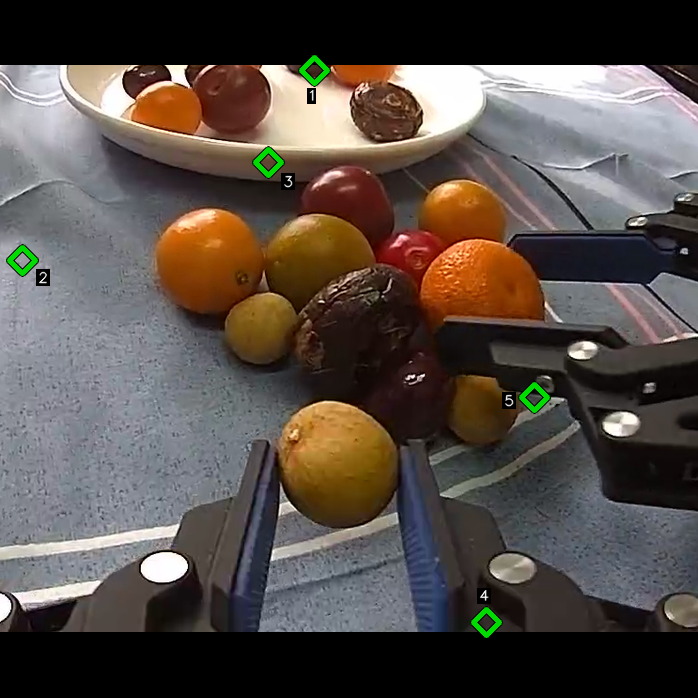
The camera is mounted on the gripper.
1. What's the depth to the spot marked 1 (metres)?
0.360 metres
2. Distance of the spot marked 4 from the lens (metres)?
0.074 metres
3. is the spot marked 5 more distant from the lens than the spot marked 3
no
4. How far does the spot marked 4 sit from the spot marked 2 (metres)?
0.216 metres
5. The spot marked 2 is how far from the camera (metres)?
0.208 metres
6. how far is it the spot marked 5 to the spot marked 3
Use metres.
0.146 metres
